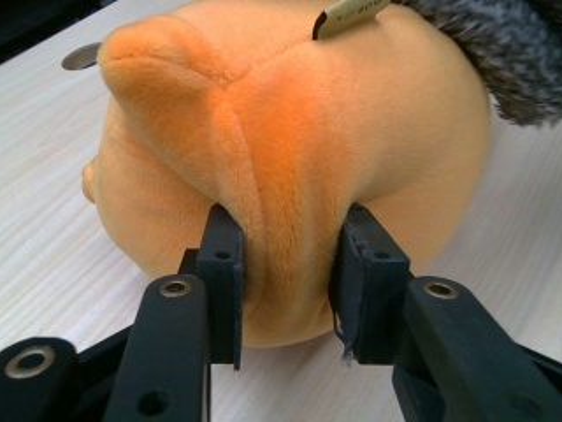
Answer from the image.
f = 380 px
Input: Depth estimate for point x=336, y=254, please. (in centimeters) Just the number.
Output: 9.2
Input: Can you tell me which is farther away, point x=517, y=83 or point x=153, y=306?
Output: point x=517, y=83
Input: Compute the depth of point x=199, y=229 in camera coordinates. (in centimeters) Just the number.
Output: 10.0
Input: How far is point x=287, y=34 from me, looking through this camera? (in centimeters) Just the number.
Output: 8.4
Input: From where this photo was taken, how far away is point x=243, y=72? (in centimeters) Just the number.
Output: 8.0
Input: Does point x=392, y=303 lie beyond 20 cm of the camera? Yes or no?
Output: No.
